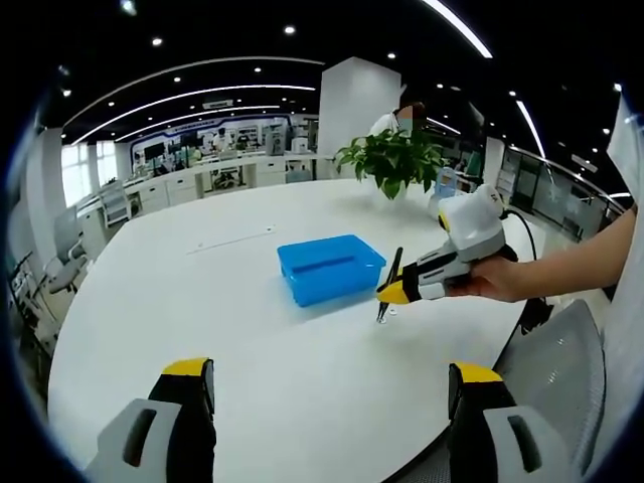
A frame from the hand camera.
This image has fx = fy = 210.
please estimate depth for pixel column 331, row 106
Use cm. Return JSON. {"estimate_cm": 266.7}
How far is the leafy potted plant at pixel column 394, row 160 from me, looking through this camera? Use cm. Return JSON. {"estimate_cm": 57.6}
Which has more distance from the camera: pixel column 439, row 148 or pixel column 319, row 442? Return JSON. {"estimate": "pixel column 439, row 148"}
